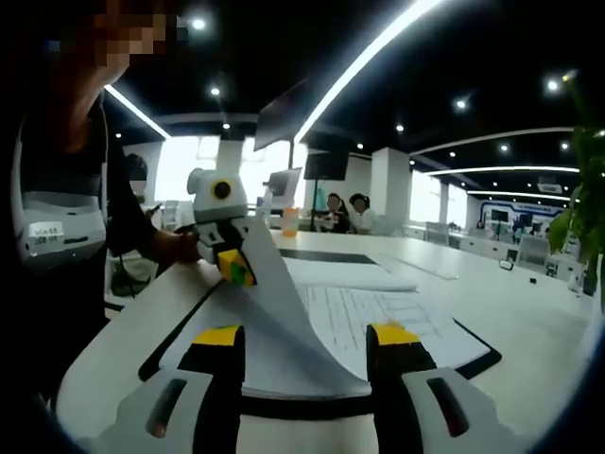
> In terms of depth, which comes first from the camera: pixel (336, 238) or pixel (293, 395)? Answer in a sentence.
It's pixel (293, 395).
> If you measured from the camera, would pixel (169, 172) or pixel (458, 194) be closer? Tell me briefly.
Should be pixel (169, 172).
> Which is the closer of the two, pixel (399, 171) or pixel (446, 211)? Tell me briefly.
Pixel (399, 171), I think.
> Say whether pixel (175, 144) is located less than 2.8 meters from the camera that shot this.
no
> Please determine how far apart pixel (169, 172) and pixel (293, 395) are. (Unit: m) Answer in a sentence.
It's about 5.40 meters.
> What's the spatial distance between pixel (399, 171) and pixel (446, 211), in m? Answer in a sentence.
That's roughly 2.54 meters.
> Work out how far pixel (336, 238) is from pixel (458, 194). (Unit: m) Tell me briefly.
About 6.81 meters.
